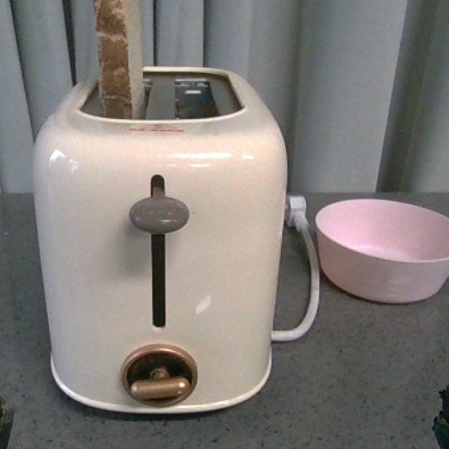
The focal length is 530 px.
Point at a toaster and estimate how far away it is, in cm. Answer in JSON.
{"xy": [160, 207], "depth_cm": 21.0}
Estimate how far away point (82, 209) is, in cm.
23.4
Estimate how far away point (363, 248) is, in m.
0.479
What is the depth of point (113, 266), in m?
0.243
